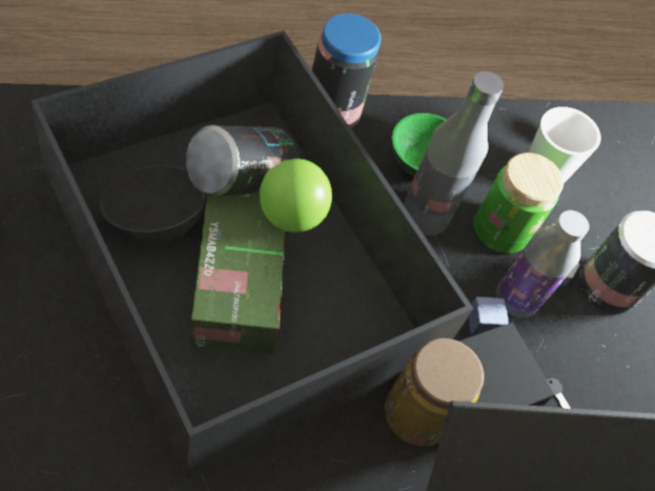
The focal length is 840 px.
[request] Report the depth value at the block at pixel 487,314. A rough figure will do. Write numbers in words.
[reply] Ninety-two centimetres
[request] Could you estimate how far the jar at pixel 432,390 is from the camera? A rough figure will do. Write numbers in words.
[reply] Seventy-seven centimetres
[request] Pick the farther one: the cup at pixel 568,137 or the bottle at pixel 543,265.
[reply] The cup
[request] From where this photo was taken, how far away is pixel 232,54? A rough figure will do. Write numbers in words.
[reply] Ninety-six centimetres
